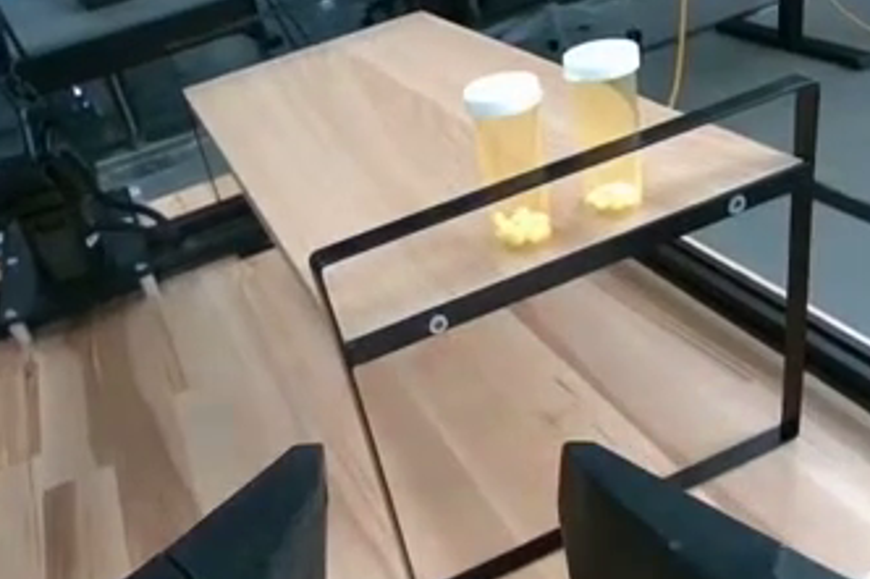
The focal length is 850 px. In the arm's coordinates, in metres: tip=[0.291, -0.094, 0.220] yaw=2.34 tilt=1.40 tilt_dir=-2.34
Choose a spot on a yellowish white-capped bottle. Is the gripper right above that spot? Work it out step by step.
Yellowish white-capped bottle: at (601, 64)
Spot straight below the gripper: below the picture
Gap right in the picture ~ 0.068 m
Gap up in the picture ~ 0.220 m
Picture right, in the arm's axes = (cos(yaw), sin(yaw)) = (cos(2.34), sin(2.34)) = (-0.696, 0.718)
Picture up, in the arm's axes = (-sin(yaw), cos(yaw)) = (-0.718, -0.696)
Move = gap right * picture right + gap up * picture up = 0.068 * (-0.696, 0.718) + 0.220 * (-0.718, -0.696) = (-0.205, -0.104) m
Goal = tip + move = (0.291, -0.094) + (-0.205, -0.104) = (0.086, -0.198) m
Length of the move = sqrt((-0.205)**2 + (-0.104)**2) = 0.230 m
Lined up (within 0.02 m)? 0.230 >= 0.02, so no
